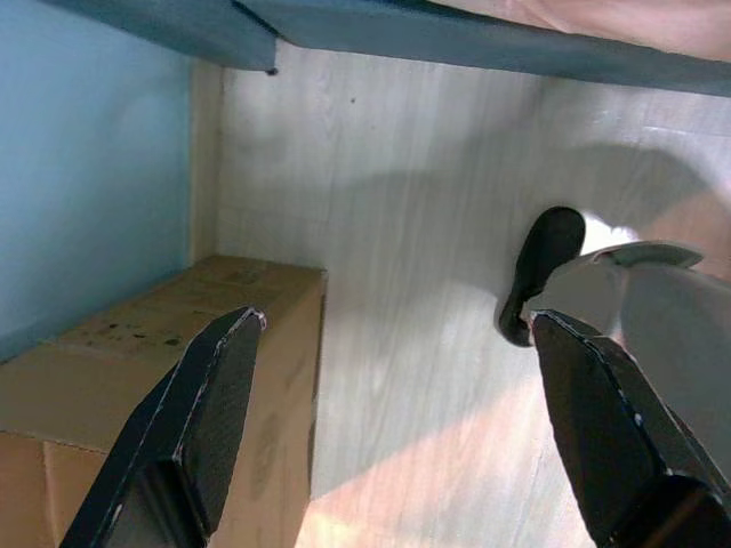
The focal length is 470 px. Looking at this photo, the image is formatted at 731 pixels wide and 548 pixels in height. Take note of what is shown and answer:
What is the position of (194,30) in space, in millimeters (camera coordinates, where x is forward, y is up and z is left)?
(454, 236, 173)

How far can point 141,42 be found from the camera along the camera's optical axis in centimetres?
51.1

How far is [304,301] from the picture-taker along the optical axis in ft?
1.970

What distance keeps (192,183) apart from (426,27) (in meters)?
0.378

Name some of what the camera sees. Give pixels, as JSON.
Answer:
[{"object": "cardboard box", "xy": [150, 378]}]

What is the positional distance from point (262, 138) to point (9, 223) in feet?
1.151

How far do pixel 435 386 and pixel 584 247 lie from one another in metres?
0.297

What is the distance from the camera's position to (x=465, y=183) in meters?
0.643

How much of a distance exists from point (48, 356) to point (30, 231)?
0.383ft

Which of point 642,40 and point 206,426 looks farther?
point 642,40

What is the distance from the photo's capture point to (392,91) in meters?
0.627

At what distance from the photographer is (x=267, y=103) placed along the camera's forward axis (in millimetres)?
661

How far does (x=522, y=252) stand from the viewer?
2.109ft

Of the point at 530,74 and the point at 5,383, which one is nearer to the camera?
the point at 5,383

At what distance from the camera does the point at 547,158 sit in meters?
0.614

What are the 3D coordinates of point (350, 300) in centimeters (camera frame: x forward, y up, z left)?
(71.0, -4.5, 3.2)

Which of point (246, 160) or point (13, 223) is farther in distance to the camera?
point (246, 160)

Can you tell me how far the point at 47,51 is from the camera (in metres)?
0.405
